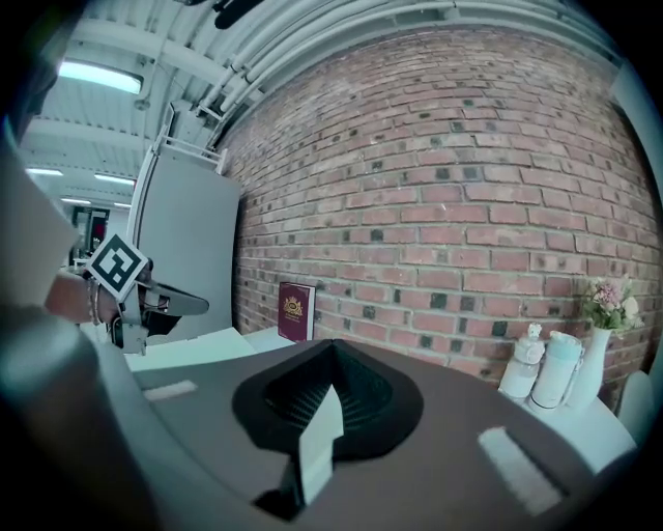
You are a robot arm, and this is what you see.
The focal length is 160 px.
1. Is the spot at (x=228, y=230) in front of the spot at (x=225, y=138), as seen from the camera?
Yes.
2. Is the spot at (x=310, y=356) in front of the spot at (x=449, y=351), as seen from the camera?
Yes.
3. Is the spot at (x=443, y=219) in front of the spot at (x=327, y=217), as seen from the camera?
Yes.
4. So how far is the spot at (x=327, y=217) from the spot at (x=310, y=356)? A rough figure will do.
About 0.51 metres.
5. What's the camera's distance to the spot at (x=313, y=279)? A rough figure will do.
About 0.57 metres.
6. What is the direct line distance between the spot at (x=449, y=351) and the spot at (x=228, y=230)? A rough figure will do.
About 1.07 metres.
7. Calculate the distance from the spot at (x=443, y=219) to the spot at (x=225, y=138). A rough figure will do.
About 2.39 metres.
